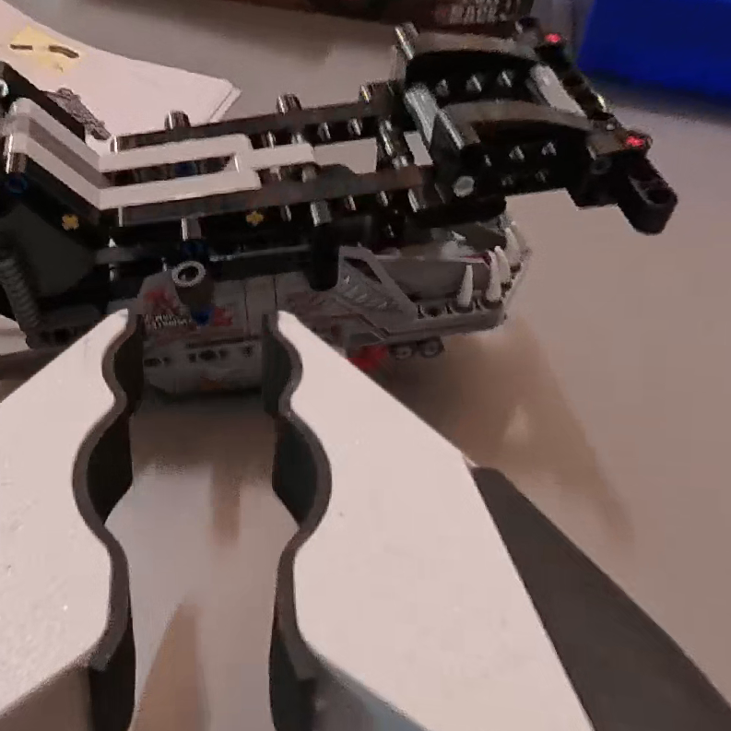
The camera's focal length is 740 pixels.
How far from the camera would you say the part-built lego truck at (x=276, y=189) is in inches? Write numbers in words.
seven inches
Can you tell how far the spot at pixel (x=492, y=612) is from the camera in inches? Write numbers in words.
three inches
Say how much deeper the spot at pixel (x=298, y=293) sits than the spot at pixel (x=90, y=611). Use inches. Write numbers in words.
five inches
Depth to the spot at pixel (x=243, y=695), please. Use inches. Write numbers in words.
seven inches
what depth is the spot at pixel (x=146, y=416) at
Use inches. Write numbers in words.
nine inches
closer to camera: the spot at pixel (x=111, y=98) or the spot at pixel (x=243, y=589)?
the spot at pixel (x=243, y=589)
